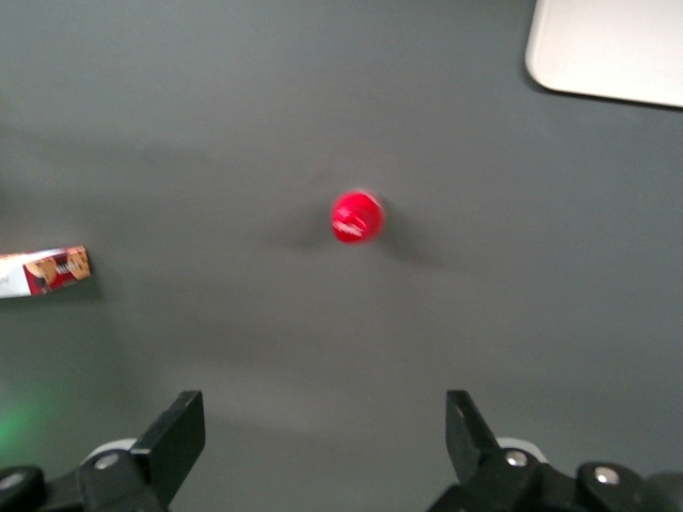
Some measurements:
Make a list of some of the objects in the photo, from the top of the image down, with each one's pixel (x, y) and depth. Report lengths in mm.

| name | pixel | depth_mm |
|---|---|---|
| red bottle cap | [356, 216] | 416 |
| snack bar package | [42, 272] | 503 |

